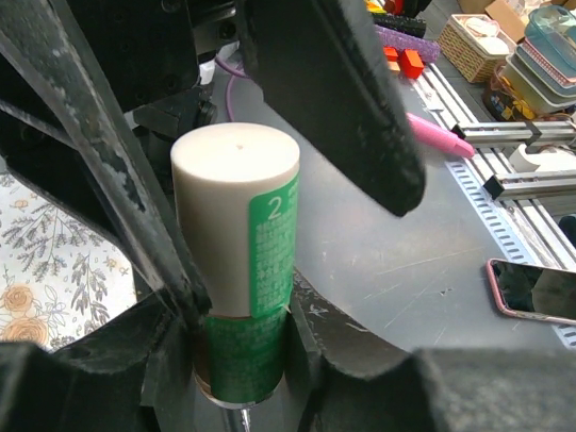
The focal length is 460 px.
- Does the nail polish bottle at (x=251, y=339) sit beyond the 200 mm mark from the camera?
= No
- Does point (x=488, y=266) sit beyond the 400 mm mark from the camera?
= Yes
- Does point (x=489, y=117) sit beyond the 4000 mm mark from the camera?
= No
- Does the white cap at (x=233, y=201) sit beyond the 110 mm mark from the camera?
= No
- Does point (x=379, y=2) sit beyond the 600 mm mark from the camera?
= Yes
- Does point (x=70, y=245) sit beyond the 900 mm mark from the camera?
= No
